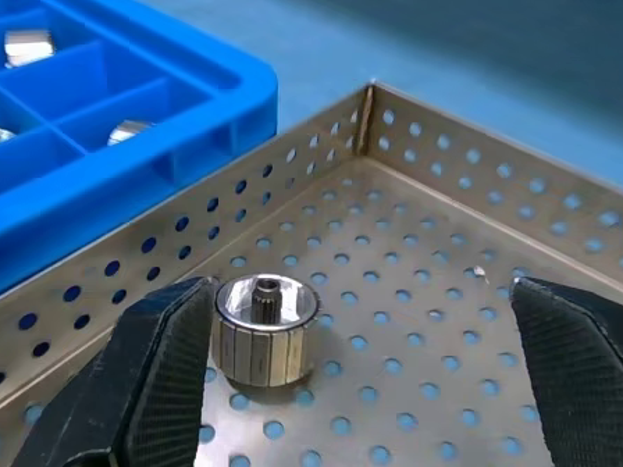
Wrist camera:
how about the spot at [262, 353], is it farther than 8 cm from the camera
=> Yes.
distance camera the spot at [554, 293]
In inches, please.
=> 3.5 in.
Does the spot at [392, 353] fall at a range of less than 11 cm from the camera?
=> No.
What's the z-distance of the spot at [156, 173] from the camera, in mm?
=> 178 mm.
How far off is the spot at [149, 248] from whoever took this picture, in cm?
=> 18.1 cm.
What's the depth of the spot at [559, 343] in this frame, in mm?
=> 87 mm.
